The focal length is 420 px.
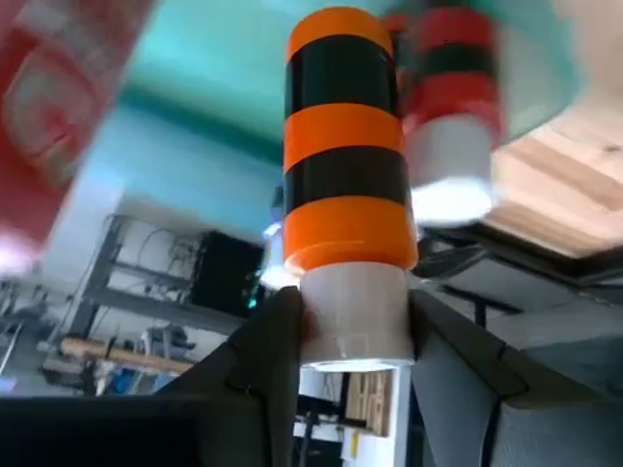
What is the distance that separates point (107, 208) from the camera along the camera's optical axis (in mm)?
2671

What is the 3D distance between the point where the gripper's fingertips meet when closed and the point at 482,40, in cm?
9.0

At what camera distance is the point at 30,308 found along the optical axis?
3869mm

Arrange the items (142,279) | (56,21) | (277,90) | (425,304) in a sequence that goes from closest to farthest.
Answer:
(425,304) → (56,21) → (277,90) → (142,279)

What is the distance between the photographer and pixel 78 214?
9.409ft

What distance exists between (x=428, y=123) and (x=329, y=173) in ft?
0.129

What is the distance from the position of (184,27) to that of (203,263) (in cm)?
244.4

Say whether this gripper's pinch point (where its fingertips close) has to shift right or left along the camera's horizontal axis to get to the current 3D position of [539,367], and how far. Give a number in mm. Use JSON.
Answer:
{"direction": "right", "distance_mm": 21}

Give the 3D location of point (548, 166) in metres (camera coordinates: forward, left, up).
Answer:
(0.254, -0.147, 0.041)

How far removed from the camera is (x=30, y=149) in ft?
0.365

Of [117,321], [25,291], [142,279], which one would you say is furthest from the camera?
[25,291]

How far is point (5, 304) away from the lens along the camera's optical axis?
3.813 meters

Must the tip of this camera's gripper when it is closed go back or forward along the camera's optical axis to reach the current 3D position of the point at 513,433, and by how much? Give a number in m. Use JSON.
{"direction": "back", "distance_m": 0.053}

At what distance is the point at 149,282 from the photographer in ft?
9.390

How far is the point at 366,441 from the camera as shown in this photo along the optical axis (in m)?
2.139

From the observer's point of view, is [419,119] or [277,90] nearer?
[419,119]

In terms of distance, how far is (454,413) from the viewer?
0.246 ft

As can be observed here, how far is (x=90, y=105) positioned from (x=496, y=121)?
0.118 meters

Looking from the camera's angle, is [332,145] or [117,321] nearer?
[332,145]

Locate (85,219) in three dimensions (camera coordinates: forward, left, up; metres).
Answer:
(2.915, 1.547, 0.093)

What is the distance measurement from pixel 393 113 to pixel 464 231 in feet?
0.749

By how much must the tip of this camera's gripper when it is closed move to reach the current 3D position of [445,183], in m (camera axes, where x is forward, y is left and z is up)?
(0.007, -0.024, 0.034)

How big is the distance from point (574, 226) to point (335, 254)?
287 millimetres

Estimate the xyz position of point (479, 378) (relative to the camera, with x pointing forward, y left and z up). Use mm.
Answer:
(64, -26, -23)

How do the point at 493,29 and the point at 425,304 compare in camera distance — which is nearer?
the point at 425,304

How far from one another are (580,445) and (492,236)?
305 mm

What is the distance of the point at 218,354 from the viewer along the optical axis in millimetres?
68
